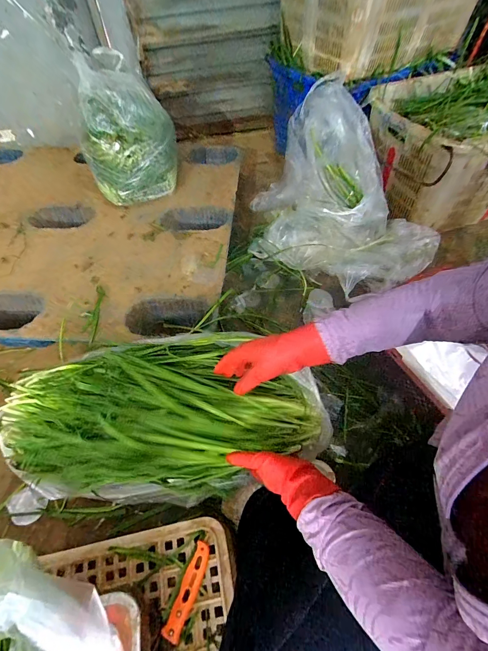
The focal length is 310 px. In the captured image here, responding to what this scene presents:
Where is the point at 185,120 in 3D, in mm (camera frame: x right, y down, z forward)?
(-279, -973, 1453)

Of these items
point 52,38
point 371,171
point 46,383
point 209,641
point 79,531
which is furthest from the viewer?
point 52,38

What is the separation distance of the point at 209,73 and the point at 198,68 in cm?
4.9

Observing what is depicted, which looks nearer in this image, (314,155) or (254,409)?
(254,409)

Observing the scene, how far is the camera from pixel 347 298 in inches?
35.29

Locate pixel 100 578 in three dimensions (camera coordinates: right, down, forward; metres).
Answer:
(-0.218, 0.384, 0.463)

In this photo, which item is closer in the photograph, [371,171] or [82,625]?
[82,625]

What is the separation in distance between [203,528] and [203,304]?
507 millimetres

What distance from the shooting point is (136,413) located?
0.505 m

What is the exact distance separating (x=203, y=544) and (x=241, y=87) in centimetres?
164.7

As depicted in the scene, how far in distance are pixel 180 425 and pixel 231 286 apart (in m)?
0.562

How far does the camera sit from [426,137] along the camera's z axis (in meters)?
0.849

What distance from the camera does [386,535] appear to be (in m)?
0.306

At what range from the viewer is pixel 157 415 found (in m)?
0.505

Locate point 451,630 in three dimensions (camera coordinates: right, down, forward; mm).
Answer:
(150, 220, 220)

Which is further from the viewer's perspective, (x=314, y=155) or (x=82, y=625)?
(x=314, y=155)

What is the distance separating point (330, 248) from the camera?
3.136 feet

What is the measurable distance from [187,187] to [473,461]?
41.22 inches

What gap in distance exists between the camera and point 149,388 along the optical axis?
1.746 ft

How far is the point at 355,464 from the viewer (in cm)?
68.4

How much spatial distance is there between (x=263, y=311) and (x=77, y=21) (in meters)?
1.171

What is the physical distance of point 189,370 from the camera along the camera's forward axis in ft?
1.876

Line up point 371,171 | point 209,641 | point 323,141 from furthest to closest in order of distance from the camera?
point 323,141, point 371,171, point 209,641
